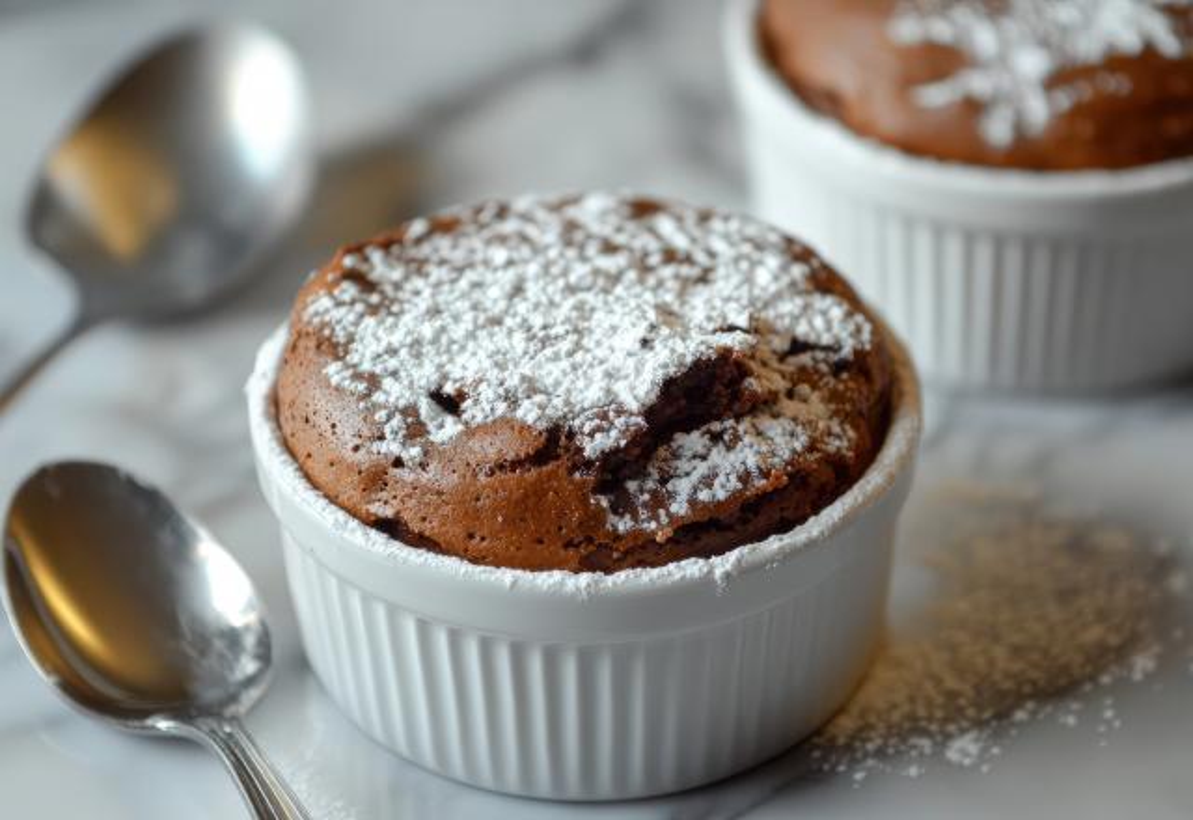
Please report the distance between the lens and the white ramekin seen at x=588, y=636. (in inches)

Around 13.7 in.

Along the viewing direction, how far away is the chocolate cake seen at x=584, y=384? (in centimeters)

Around 35.9 cm.

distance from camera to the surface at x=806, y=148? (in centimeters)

Around 43.9 cm.

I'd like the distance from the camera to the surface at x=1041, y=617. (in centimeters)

Around 39.8 cm.

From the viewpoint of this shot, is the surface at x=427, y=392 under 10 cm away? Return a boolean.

False

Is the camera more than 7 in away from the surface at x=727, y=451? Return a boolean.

True

